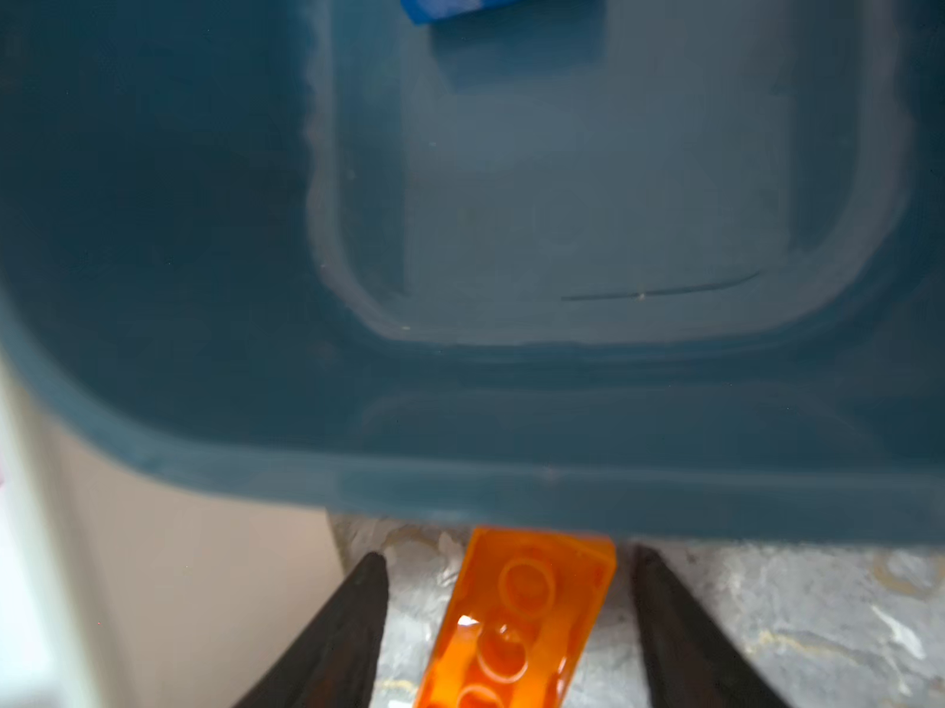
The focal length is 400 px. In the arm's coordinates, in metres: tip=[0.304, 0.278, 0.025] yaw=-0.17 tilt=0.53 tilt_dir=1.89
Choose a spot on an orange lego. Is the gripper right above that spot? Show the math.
Orange lego: at (530, 588)
Where the gripper would land: (500, 574)
Offset right in the picture ~ 0.008 m
Offset up in the picture ~ 0.000 m
Picture right, in the arm's axes = (cos(yaw), sin(yaw)) = (cos(-0.17), sin(-0.17)) = (0.986, -0.169)
Picture up, in the arm's axes = (-sin(yaw), cos(yaw)) = (0.169, 0.986)
Move = offset right * picture right + offset up * picture up = 0.008 * (0.986, -0.169) + 0.000 * (0.169, 0.986) = (0.008, -0.001) m
Target = tip + move = (0.304, 0.278) + (0.008, -0.001) = (0.312, 0.277) m
Length of the move = sqrt(0.008**2 + (-0.001)**2) = 0.008 m
Lined up (within 0.02 m)? 0.008 < 0.02, so yes
